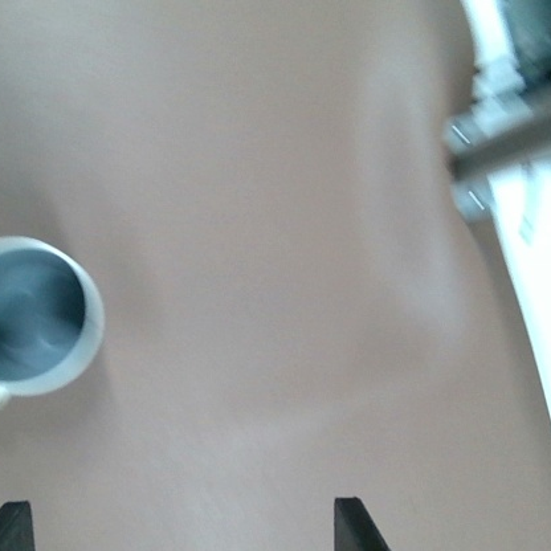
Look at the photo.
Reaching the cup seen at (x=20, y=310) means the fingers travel 4.9 inches left, 1.7 inches up and 7.8 inches forward.
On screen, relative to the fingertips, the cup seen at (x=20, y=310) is higher.
